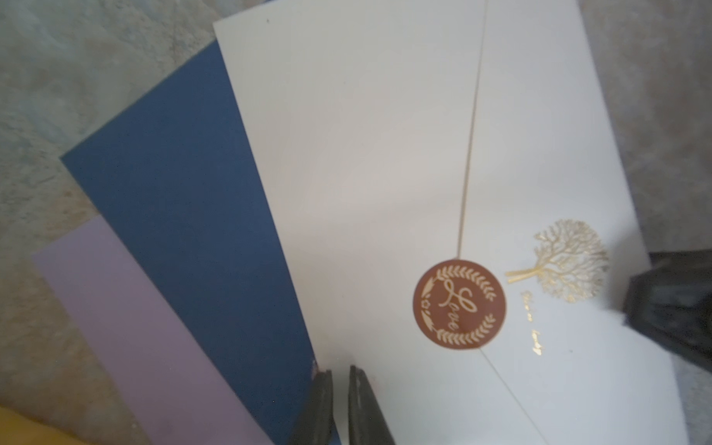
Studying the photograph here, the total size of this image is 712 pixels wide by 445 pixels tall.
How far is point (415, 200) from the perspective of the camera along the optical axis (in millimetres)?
92

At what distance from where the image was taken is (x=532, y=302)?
0.314ft

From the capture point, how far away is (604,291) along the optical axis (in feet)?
0.32

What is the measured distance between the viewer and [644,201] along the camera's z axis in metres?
0.10

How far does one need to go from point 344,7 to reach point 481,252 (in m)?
0.09

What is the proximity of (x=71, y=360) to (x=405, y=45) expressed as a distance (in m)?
0.15

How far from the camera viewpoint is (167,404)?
0.282ft

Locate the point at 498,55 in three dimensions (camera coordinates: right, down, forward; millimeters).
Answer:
(49, -53, 93)

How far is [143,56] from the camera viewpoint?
8.2 centimetres

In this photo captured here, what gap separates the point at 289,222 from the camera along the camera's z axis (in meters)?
0.09

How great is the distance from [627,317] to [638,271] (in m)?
0.02

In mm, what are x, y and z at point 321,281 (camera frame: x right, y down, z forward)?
(-12, 20, 90)

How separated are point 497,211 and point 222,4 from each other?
0.11 meters

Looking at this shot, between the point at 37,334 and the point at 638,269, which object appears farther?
the point at 638,269

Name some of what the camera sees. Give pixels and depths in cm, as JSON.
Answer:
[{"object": "gold tree", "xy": [570, 266], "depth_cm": 9.7}, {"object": "navy envelope", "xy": [174, 196], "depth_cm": 8.4}, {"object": "round brown seal", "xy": [460, 306], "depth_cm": 9.4}]

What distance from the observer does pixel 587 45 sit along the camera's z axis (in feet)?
0.32
